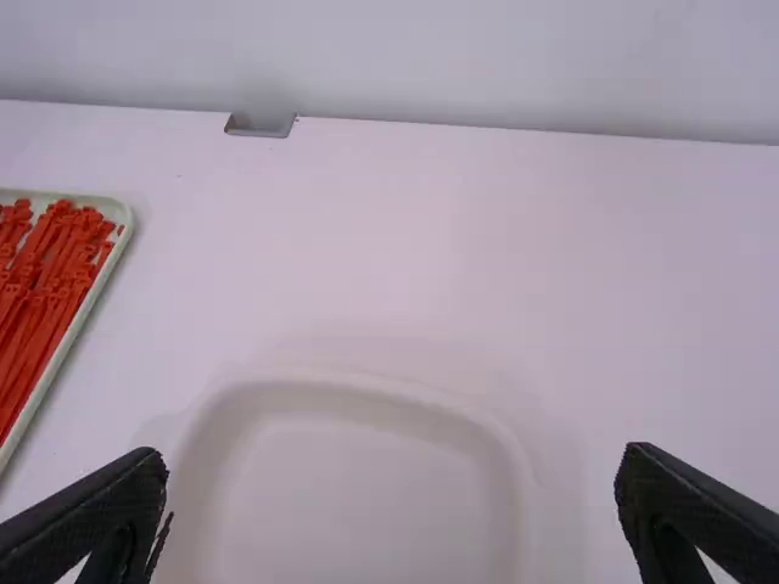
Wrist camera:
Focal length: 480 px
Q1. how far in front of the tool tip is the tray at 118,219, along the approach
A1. It's 306 millimeters.

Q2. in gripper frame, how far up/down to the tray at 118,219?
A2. The up/down offset of the tray at 118,219 from the tool axis, in the tool frame, is 39 millimeters down.

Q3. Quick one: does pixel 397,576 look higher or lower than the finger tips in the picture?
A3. In the picture, pixel 397,576 appears lower than the finger tips.

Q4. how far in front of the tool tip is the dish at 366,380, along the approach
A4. It's 155 millimeters.

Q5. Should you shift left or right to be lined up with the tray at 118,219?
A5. Looks like left.

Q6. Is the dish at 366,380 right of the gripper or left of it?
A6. That's left.

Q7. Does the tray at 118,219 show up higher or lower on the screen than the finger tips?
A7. The tray at 118,219 is higher in the image.

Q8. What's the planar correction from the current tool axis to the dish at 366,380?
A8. You'd move 15 millimeters to the left and 89 millimeters down.

